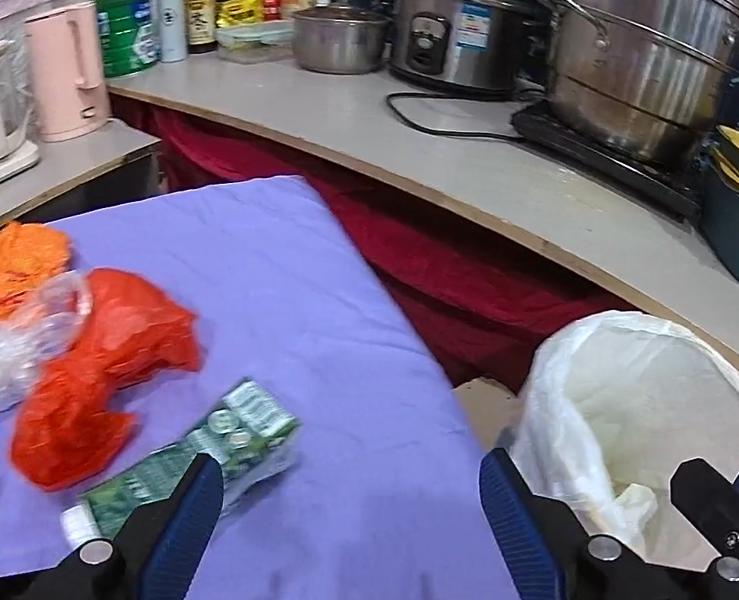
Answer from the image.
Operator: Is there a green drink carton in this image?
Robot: yes
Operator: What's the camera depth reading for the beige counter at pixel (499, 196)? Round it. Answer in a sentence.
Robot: In camera coordinates, the beige counter at pixel (499, 196) has a depth of 47 cm.
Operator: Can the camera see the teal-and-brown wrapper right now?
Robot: no
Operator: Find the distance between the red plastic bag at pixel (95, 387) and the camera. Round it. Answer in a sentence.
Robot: The depth at the red plastic bag at pixel (95, 387) is 23 cm.
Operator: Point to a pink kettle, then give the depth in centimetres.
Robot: (66, 67), 59 cm
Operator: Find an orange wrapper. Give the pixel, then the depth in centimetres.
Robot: (17, 268), 32 cm
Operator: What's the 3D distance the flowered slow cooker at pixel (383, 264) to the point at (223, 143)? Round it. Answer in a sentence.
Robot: No flowered slow cooker in view, so I can't say.
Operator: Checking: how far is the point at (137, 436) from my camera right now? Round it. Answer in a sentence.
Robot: From the viewpoint of this photo, the point at (137, 436) is 26 cm away.
